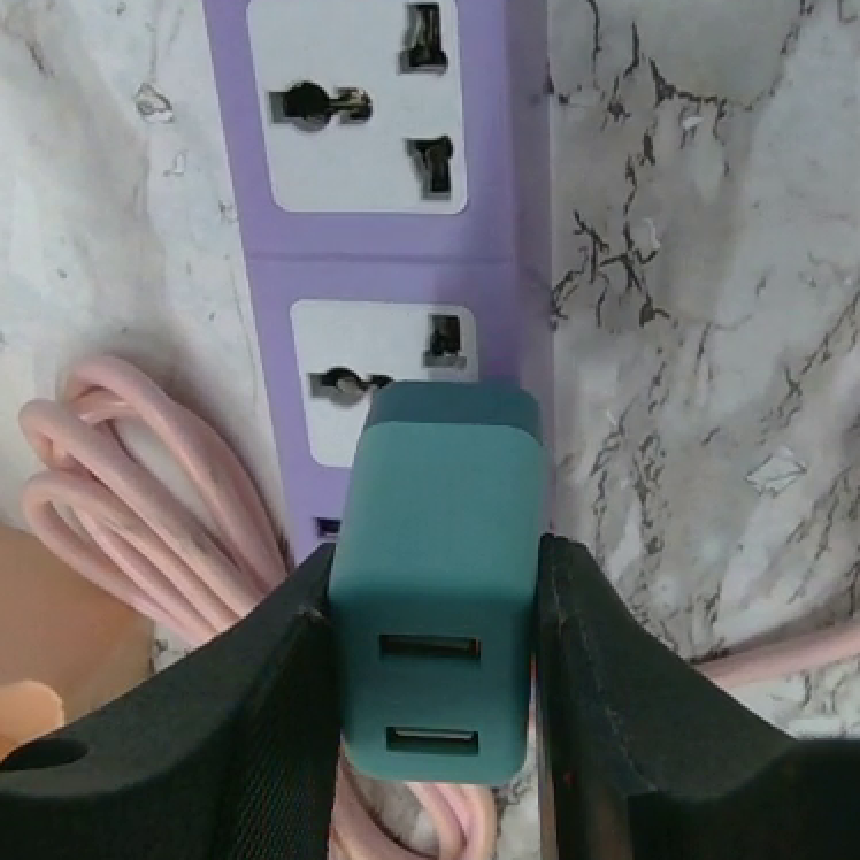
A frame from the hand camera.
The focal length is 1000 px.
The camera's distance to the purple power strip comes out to 6.6 inches.
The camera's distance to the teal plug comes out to 4.9 inches.
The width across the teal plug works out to 1.0 inches.
